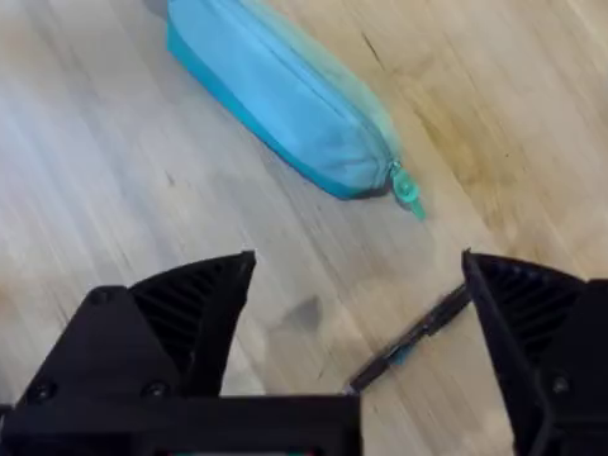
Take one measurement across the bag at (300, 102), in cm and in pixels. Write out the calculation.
True span ≈ 8.9 cm
Endpoints: (264, 144), (337, 61)
Apparent span = √((337 − 264)² + (144 − 61)²) = 111 px
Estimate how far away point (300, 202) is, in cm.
39.6
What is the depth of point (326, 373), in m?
0.38
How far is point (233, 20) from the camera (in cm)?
32.1
